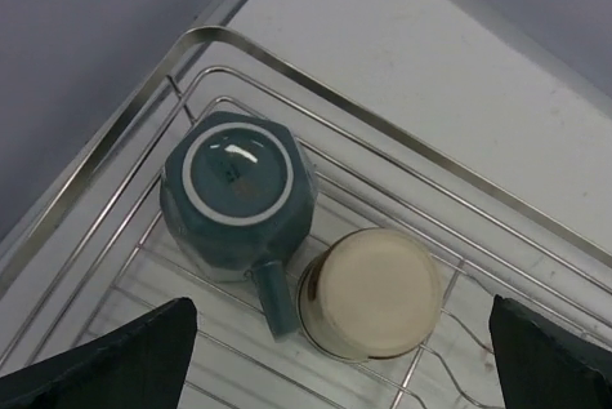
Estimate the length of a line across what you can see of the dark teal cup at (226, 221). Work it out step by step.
Real size ≈ 6.7 cm
Edges: (163, 213), (307, 233)
Apparent size = √((307 - 163)² + (233 - 213)²) = 145 px
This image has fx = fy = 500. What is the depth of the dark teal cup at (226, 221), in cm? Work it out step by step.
Distance from the camera = focal length · real size / apparent size = 500 · 6.7 / 145 = 23.1 cm
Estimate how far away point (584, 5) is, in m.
0.401
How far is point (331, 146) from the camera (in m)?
0.378
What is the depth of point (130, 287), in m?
0.331
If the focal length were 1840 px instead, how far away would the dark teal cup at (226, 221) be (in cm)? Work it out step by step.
Distance from the camera = focal length · real size / apparent size = 1840 · 6.7 / 145 = 85.0 cm
